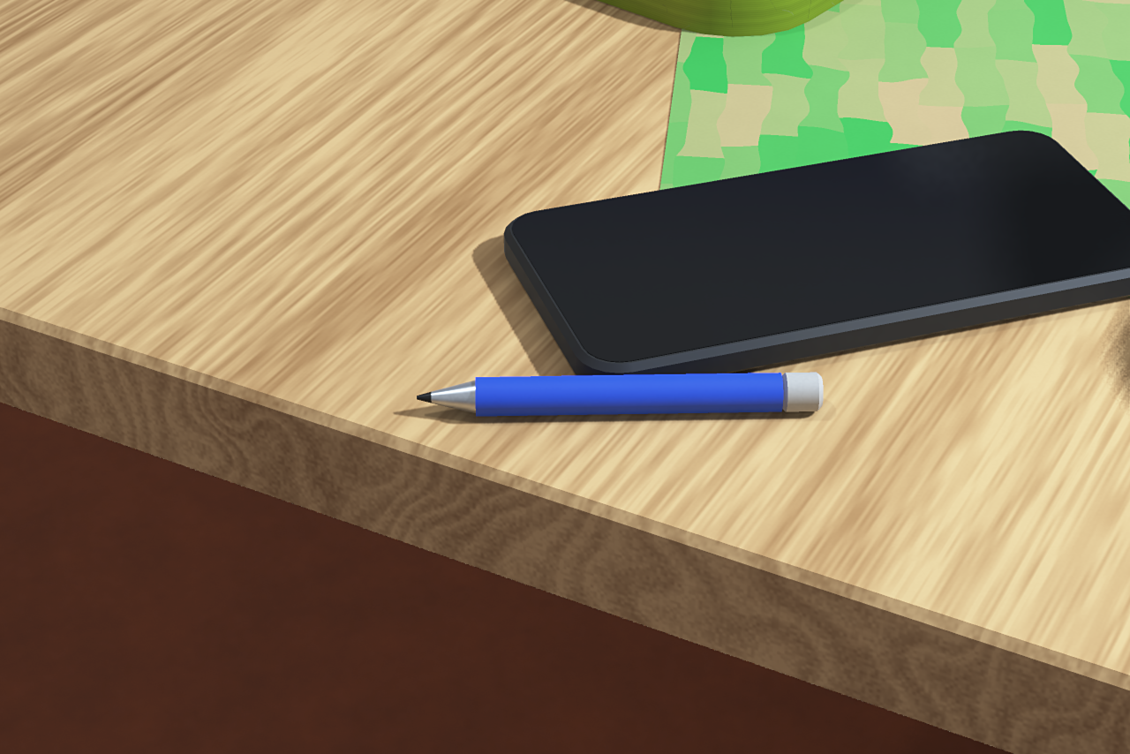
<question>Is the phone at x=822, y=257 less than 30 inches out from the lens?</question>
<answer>yes</answer>
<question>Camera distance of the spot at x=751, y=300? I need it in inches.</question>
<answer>20.5</answer>
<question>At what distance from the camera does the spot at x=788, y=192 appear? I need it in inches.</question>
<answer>22.2</answer>
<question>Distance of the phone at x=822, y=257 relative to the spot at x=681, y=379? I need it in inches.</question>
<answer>2.5</answer>
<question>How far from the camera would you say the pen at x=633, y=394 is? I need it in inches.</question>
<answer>19.4</answer>
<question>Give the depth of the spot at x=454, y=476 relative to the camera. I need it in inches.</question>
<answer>19.2</answer>
